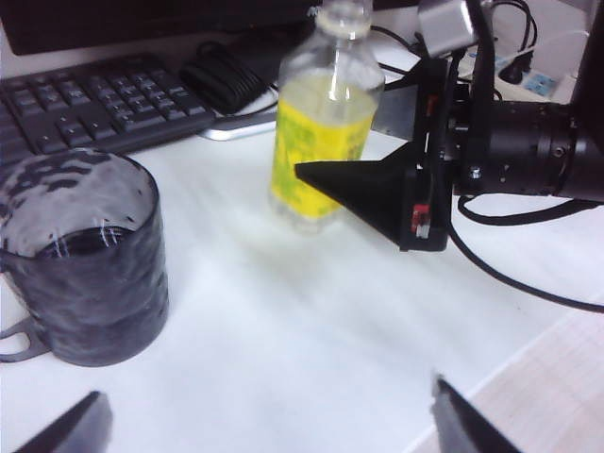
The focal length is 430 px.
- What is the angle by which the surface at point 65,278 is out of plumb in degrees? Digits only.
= 2
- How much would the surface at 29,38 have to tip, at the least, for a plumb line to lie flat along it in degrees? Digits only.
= 6
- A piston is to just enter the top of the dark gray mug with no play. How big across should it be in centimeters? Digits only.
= 7
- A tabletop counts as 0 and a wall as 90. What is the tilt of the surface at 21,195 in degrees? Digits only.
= 85
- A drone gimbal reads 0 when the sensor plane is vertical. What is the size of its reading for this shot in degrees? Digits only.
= 45
